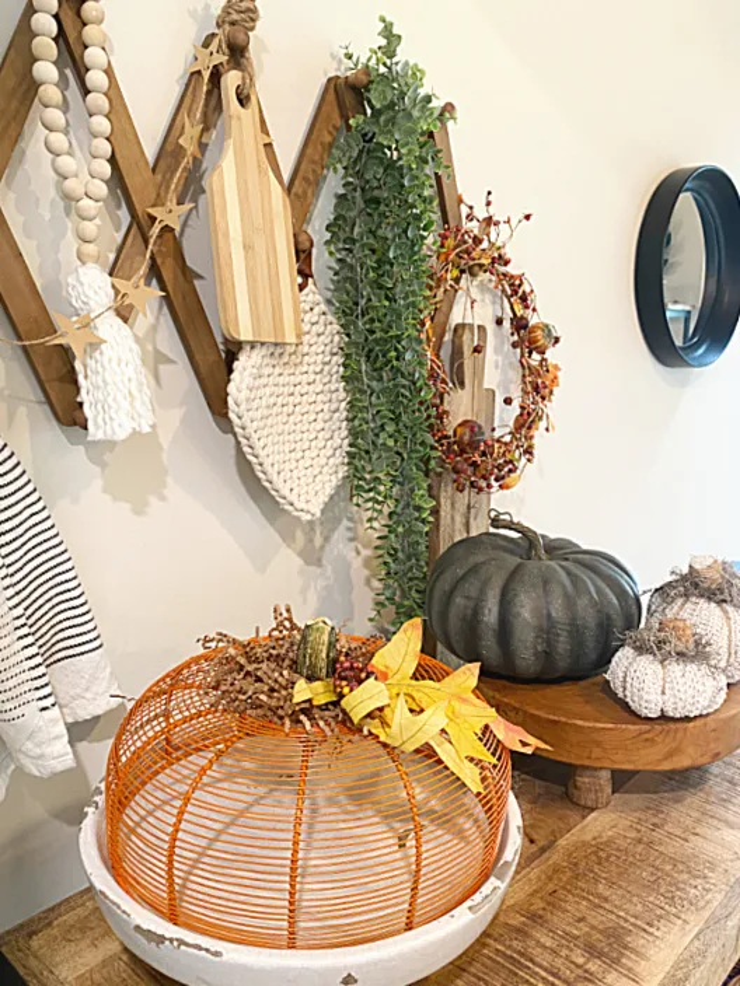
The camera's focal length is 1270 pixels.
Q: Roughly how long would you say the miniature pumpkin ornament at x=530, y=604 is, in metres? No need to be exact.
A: Somewhere around 0.24 metres.
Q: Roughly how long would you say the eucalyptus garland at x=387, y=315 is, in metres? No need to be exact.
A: Somewhere around 0.70 metres.
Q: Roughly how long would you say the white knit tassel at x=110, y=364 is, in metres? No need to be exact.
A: Somewhere around 0.17 metres.
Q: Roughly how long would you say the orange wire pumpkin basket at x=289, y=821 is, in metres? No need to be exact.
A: Somewhere around 0.33 metres.
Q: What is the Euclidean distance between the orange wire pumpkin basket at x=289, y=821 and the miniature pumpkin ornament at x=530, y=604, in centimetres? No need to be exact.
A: approx 43 centimetres
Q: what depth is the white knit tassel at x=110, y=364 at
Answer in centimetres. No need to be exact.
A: Estimated at 125 centimetres.
